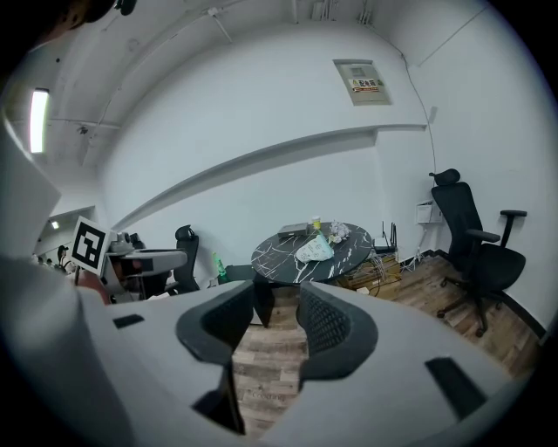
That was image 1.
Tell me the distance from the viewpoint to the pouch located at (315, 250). 25.4 inches.
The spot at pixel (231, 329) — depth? Approximately 3.1 inches.
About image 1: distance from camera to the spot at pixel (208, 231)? Maybe 56.1 inches.
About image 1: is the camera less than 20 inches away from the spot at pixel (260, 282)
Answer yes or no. no
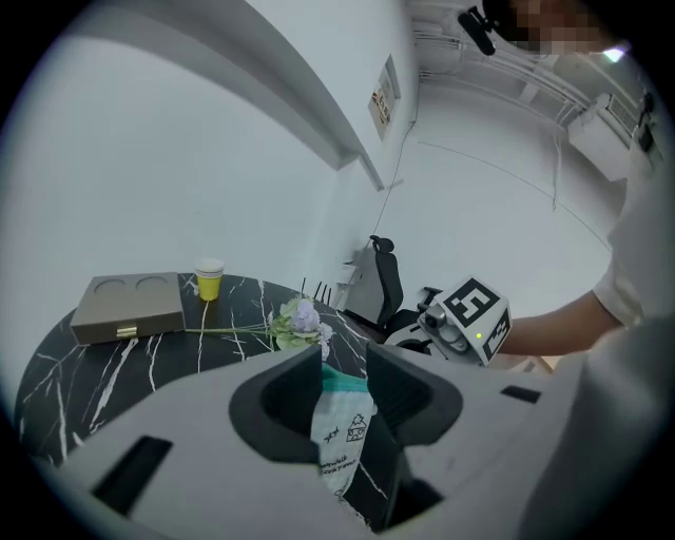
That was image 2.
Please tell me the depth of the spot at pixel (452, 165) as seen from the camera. Close to 48.3 inches.
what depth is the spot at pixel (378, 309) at Close to 65.9 inches.
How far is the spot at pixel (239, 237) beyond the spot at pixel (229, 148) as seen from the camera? Roughly 7.5 inches farther from the camera.
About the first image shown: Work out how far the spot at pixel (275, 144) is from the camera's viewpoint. About 38.8 inches from the camera.
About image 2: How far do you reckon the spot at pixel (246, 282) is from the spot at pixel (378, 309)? Best guess: 56.3 inches.
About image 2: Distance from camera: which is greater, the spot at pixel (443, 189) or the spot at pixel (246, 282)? The spot at pixel (443, 189).
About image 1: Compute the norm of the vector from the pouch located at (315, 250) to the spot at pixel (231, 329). About 24.0 inches apart.
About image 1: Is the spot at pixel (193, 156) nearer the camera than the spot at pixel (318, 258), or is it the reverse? the spot at pixel (318, 258)
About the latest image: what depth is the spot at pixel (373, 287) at Looks like 65.9 inches.
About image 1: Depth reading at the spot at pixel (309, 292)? 3.6 inches.
